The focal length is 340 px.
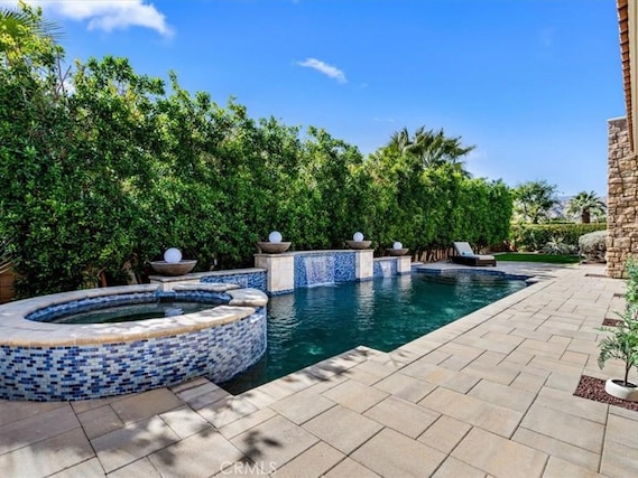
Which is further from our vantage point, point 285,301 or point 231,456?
point 285,301

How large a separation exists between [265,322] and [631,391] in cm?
444

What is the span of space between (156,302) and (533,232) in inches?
1077

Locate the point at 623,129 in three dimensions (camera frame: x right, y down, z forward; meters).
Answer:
(10.95, -3.96, 12.68)

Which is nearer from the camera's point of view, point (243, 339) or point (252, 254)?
point (243, 339)

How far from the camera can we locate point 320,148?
13.7m

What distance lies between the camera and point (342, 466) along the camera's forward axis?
7.84 ft

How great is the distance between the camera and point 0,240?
6.52 m

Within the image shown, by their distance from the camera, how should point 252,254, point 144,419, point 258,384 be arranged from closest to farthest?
1. point 144,419
2. point 258,384
3. point 252,254

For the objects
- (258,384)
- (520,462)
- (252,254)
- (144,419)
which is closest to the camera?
(520,462)

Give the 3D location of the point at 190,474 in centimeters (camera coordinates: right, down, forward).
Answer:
(-86, 157, 227)

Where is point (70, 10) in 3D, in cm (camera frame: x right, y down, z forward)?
(-592, -544, 801)

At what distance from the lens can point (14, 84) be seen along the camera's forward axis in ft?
21.2

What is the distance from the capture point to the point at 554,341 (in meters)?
5.29

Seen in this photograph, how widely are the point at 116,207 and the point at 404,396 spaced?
24.4ft

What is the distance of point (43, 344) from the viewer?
3433 mm

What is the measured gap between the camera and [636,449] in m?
2.64

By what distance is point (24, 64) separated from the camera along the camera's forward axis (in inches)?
263

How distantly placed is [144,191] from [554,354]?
8.86m

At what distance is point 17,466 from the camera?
2.34m

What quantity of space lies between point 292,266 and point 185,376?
7.01 metres

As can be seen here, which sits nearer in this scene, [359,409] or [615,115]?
[359,409]

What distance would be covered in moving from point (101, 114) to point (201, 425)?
7.58m
